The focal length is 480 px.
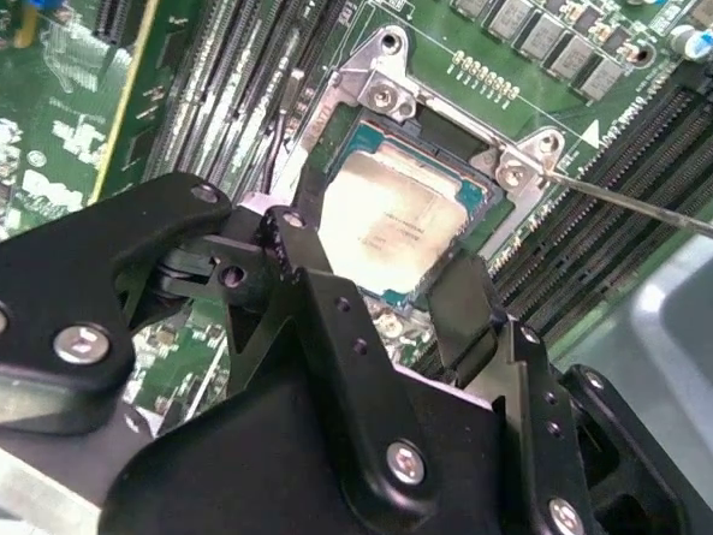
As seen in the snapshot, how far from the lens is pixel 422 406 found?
87mm

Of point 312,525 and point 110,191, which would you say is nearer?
point 312,525

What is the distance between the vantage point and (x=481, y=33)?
0.422 ft

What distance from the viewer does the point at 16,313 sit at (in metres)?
0.06

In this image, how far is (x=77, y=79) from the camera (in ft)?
0.46

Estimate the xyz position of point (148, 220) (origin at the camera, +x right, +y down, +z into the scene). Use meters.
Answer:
(-0.039, -0.009, 0.089)

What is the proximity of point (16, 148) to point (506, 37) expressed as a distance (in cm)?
15.6

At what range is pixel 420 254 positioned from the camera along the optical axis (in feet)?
0.52

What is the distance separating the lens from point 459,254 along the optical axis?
6.28 inches

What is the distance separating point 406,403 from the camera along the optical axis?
0.245ft

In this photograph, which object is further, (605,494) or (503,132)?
(503,132)

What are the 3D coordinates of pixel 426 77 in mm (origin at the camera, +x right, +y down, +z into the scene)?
(20, -55, 136)

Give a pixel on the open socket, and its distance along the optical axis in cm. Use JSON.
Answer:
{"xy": [388, 91], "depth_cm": 13.4}

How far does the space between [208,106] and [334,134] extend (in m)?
0.04

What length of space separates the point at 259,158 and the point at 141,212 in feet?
0.21

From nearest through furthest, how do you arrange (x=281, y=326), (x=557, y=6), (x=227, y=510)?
(x=227, y=510) → (x=281, y=326) → (x=557, y=6)

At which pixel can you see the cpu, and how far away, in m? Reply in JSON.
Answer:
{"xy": [393, 219], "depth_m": 0.152}

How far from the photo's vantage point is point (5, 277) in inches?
2.54

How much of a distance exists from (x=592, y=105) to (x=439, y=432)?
0.11 meters
